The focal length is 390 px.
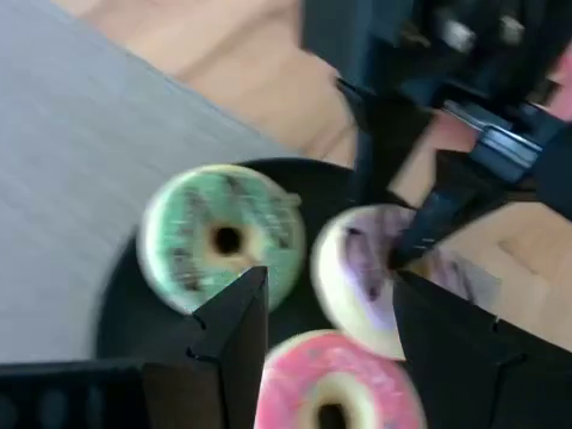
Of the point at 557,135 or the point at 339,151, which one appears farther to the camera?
the point at 339,151

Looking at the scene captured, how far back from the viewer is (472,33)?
112 mm

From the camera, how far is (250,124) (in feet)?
0.922

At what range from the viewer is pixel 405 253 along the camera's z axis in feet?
0.584

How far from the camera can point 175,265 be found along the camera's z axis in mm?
182

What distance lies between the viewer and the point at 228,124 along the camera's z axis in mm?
278

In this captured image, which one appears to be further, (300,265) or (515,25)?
(300,265)

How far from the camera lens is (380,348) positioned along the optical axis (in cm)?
16.7

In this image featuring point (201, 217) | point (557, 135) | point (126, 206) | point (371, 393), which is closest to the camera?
point (557, 135)

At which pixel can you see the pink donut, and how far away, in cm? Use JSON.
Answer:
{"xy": [327, 381], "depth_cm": 16.8}

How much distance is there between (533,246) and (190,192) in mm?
231

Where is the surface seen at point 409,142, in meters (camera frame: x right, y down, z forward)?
(0.064, -0.038, 0.199)

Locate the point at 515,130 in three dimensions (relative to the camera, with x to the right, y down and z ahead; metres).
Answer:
(0.081, -0.030, 0.133)

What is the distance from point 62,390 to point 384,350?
0.500ft

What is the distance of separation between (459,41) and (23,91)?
285 millimetres

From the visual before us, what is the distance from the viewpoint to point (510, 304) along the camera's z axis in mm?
237

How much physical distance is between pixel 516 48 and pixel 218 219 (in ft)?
0.474

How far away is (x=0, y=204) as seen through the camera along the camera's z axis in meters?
0.232
